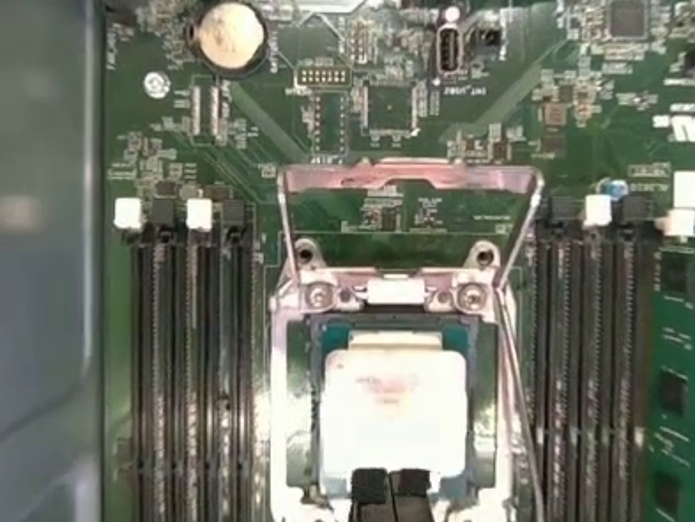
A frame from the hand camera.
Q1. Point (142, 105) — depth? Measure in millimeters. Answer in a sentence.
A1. From the lens, point (142, 105) is about 215 mm away.

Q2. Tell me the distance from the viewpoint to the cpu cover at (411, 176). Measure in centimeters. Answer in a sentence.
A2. Along the camera's viewing axis, the cpu cover at (411, 176) is 21.6 cm out.

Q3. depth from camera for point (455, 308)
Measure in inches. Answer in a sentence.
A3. Seen from the camera, point (455, 308) lies at a depth of 8.5 in.

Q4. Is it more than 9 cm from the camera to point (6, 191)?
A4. Yep

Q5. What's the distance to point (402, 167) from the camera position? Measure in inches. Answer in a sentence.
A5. Looking through the camera, point (402, 167) is about 8.5 in away.

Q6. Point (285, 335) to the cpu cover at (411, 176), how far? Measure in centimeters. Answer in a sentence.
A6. The vector from point (285, 335) to the cpu cover at (411, 176) has a length of 6.2 cm.

